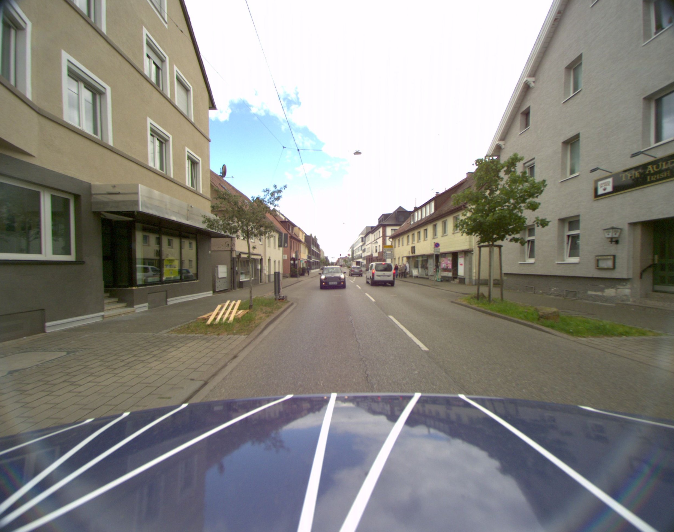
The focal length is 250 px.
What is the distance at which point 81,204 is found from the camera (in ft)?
20.3

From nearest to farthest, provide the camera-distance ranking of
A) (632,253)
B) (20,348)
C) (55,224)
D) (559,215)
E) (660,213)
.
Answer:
(20,348) < (55,224) < (660,213) < (632,253) < (559,215)

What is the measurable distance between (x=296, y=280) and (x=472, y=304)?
21.1m

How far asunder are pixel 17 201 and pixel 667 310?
17725mm

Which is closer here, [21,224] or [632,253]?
[21,224]

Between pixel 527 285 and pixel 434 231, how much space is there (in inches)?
497

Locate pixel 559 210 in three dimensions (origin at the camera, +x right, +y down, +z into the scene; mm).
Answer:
(9260, -2294, 10477)

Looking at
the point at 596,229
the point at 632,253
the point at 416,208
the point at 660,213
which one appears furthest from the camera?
the point at 416,208

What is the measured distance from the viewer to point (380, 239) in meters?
51.1

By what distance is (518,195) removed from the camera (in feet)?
27.9

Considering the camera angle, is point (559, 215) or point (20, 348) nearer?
point (20, 348)

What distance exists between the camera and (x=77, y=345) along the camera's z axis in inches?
198

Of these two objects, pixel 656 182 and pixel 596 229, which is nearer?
pixel 656 182

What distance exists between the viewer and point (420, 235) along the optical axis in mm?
28634

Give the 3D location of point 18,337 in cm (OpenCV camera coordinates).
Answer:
(-663, 148, 507)

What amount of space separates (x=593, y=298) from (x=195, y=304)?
1532 centimetres

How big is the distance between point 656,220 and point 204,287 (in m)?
16.4

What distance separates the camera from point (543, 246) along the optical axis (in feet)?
37.0

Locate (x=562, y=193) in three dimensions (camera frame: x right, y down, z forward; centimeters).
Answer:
(926, -296, 1036)

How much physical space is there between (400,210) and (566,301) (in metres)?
42.5

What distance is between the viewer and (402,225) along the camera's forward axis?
40.1 meters

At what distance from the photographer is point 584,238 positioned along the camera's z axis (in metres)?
9.42

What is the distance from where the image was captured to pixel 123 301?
7639mm
